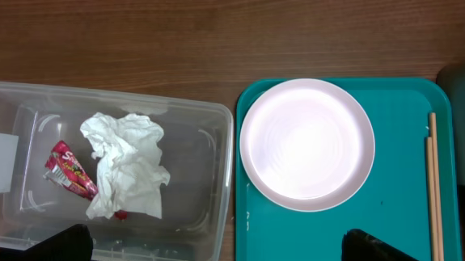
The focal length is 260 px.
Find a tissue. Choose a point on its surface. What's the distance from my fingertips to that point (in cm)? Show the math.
Where the fingertips would meet: at (215, 239), depth ≈ 9.5 cm
Tissue: at (124, 165), depth ≈ 32.6 cm
Forward = object depth - fingertip depth = 32.6 - 9.5 = 23.1 cm
Right of the fingertips ≈ -11.6 cm
Down from the fingertips ≈ -1.0 cm
Total distance = sqrt(forward^2 + right^2 + down^2) = sqrt(23.1^2 + (-11.6)^2 + (-1.0)^2) = 25.9 cm
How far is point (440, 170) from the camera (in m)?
0.369
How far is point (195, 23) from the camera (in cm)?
41.4
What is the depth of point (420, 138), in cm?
38.0
